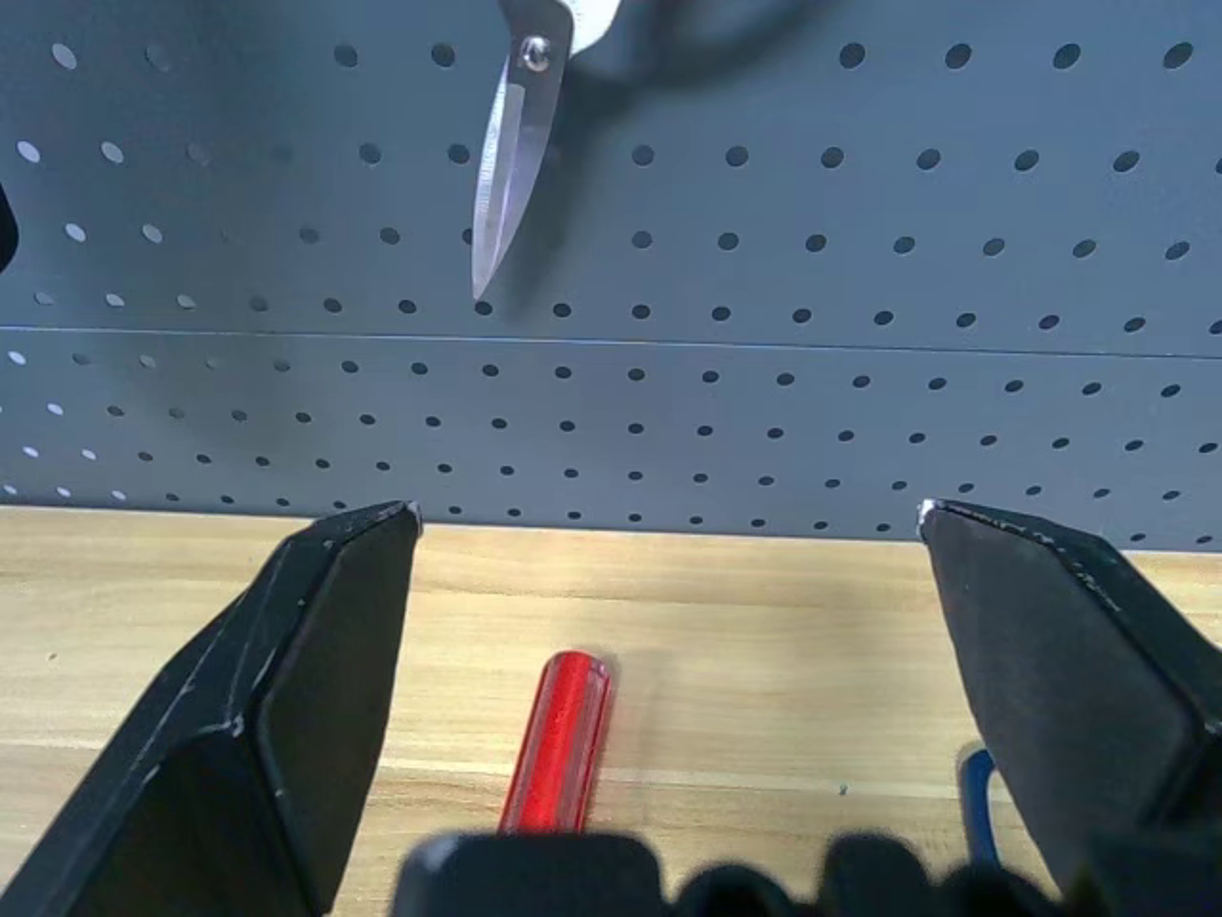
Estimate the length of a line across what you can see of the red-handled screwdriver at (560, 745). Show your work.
Real size: about 2.4 cm
Opposite edges: (524, 736), (600, 755)
Apparent size = sqrt((600 - 524)^2 + (755 - 736)^2) = 78 px
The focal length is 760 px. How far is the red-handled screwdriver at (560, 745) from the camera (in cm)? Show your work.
Distance = focal length * real size / apparent size = 760 * 2.4 / 78 = 23.4 cm
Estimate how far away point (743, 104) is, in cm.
17.7
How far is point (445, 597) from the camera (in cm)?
27.8
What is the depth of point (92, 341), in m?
0.256
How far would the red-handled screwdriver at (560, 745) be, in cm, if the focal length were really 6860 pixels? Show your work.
Distance = focal length * real size / apparent size = 6860 * 2.4 / 78 = 211.1 cm
